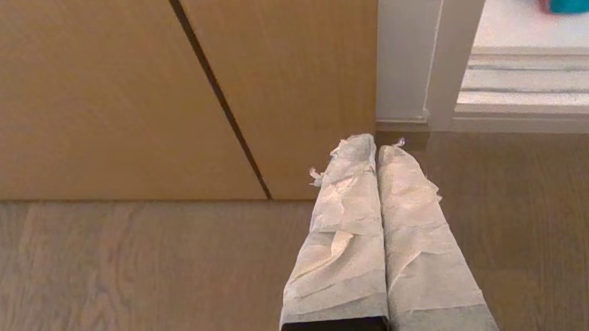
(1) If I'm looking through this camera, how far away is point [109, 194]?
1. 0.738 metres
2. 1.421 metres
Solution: 1
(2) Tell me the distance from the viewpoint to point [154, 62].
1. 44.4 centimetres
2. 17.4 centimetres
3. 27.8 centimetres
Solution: 1
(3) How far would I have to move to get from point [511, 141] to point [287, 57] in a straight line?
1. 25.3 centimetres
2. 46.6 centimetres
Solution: 2
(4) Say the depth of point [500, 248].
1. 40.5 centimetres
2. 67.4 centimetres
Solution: 2
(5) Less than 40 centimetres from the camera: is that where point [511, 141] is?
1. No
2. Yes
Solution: 1
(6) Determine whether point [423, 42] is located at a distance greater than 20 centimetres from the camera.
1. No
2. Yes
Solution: 2
